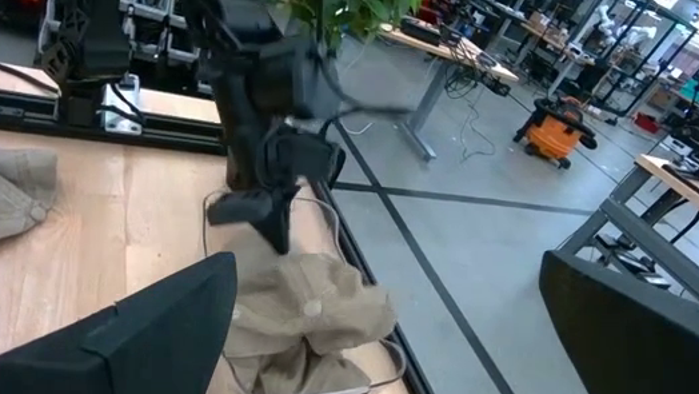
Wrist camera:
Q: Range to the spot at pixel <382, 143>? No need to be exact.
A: Approx. 3.0m
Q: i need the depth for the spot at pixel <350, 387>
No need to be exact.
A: Approx. 0.4m
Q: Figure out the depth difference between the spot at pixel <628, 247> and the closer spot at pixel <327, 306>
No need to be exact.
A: Approx. 2.2m
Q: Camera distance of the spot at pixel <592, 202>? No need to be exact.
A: Approx. 3.6m
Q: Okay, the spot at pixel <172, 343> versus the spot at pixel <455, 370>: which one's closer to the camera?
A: The spot at pixel <172, 343>
